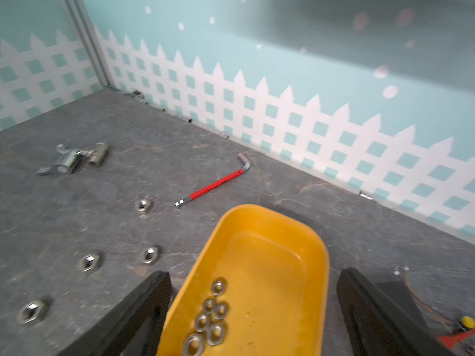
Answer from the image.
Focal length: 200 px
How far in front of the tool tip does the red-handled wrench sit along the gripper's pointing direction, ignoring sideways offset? About 27.3 cm.
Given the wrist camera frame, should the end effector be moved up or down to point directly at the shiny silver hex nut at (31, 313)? Down.
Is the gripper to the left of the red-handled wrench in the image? No.
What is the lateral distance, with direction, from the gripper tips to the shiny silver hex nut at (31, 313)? Left by 29.0 cm.
